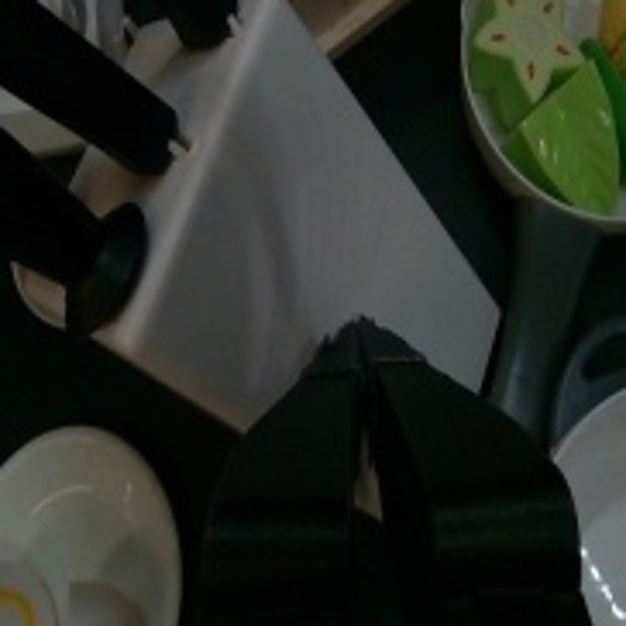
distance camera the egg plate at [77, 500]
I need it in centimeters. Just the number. 23.6
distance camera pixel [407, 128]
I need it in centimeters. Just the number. 26.2
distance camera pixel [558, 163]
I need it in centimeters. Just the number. 20.7
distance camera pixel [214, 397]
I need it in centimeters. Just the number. 11.4
